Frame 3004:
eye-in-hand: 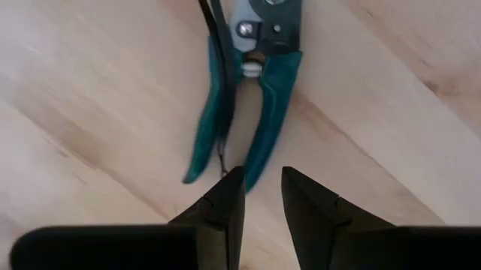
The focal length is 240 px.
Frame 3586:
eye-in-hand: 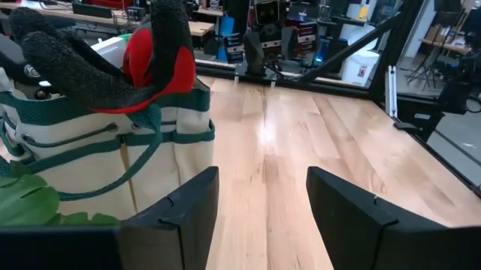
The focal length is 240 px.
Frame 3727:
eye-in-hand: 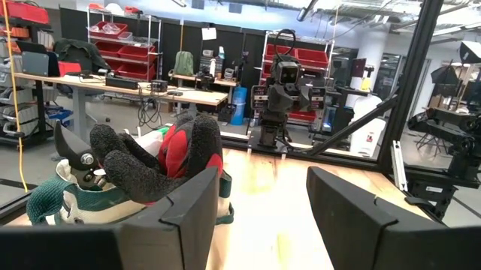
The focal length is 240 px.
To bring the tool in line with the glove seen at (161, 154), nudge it left.
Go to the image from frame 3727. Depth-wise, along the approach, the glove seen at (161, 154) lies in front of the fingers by 15.5 cm.
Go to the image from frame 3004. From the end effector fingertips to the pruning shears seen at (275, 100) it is 4.8 cm.
